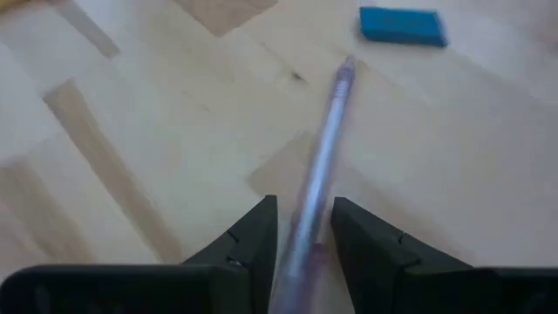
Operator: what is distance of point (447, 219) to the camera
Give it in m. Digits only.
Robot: 0.106
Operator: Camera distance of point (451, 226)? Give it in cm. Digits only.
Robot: 10.4
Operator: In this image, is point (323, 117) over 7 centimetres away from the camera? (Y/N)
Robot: Y
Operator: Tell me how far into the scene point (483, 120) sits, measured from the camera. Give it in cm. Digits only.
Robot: 12.6
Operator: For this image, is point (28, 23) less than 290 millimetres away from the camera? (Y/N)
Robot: Y
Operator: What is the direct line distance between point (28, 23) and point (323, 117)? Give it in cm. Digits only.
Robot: 15.3
